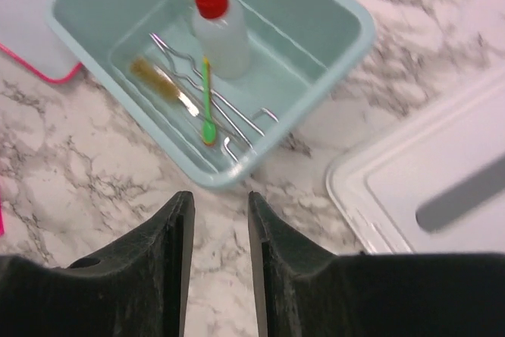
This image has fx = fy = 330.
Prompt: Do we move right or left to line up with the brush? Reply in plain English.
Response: Relative to the end effector, the brush falls on the left.

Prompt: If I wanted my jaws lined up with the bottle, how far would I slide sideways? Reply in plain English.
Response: The side offset from the fingertips to the bottle works out to 0.3 in to the left.

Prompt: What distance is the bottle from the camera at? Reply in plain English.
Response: From the lens, the bottle is about 13.9 in away.

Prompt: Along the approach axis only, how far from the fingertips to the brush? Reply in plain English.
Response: Projected onto the approach axis, the distance from the fingertips to the brush comes to 11.2 in.

